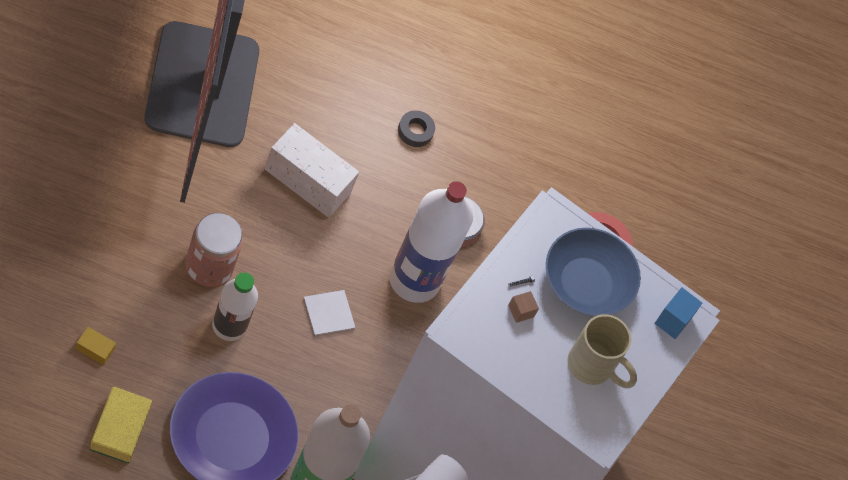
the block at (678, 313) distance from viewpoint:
353 centimeters
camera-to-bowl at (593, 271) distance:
359 centimeters
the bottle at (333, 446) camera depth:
370 centimeters
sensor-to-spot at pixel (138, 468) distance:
389 centimeters
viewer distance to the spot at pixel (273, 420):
397 centimeters
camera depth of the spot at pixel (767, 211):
436 centimeters
